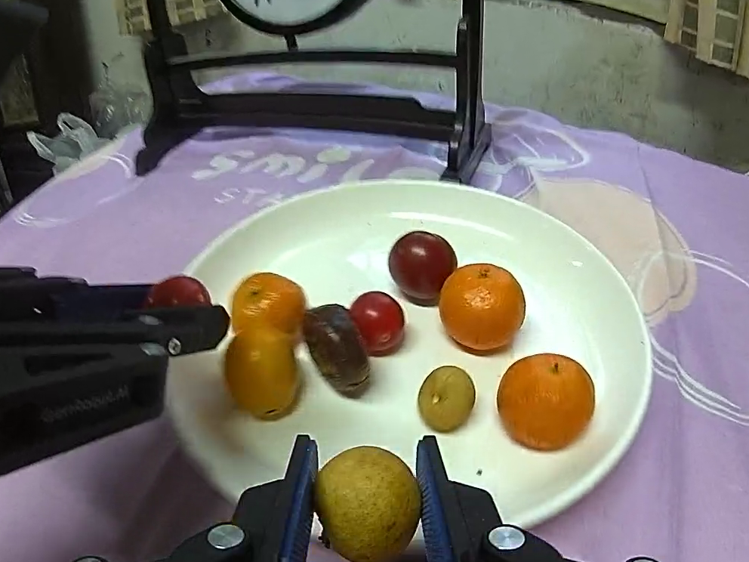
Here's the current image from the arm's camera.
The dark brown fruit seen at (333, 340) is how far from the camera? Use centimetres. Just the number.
20.1

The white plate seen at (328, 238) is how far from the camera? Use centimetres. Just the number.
30.8

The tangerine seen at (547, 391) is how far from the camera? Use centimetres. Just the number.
18.2

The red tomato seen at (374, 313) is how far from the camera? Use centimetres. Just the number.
22.8

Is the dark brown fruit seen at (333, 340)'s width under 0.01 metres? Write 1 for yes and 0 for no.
0

